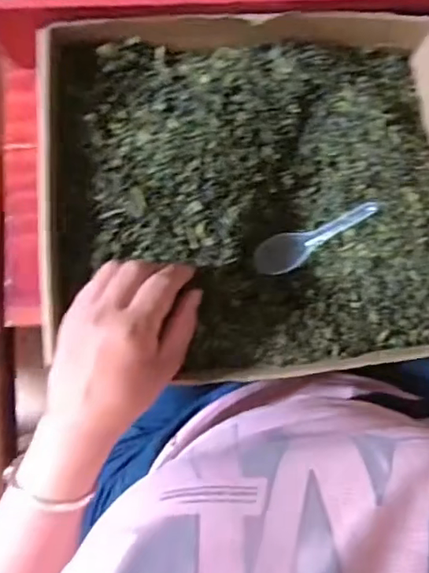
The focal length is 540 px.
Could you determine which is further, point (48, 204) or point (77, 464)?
point (48, 204)

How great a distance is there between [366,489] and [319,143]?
0.302m

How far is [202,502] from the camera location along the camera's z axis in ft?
0.944

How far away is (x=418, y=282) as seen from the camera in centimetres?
43.9

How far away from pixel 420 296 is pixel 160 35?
1.013 ft

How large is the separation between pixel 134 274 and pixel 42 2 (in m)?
0.216

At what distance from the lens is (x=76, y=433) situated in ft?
1.198

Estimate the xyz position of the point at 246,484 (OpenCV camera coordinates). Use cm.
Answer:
(1.8, 10.6, 29.5)

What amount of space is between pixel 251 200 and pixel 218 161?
4.3cm

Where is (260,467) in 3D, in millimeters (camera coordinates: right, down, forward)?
(27, 101, 306)

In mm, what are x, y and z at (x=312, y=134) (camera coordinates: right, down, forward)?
(87, -135, 471)

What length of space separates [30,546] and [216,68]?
38.4 centimetres

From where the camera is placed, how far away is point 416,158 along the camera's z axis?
44.0 cm

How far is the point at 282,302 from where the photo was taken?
1.495ft

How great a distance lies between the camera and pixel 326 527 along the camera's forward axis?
26.3 centimetres

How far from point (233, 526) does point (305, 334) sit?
0.613ft

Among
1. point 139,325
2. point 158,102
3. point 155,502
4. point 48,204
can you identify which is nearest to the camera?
point 155,502

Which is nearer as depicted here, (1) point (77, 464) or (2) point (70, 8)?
(1) point (77, 464)

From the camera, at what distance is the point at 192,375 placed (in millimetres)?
416

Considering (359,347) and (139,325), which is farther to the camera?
(359,347)

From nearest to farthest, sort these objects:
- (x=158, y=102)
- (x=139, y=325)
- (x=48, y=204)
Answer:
(x=139, y=325)
(x=48, y=204)
(x=158, y=102)

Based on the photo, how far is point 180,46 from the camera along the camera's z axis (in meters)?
0.464

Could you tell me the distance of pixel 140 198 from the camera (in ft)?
1.421
